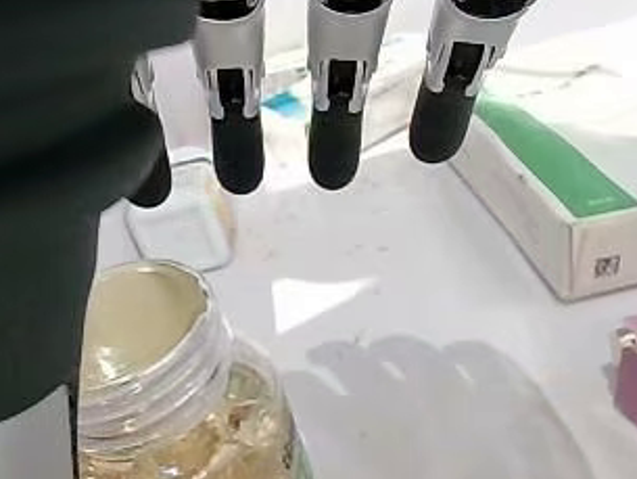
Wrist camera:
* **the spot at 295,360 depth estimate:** 25.2 centimetres
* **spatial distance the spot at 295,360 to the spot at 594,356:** 10.9 centimetres
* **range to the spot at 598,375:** 21.6 centimetres
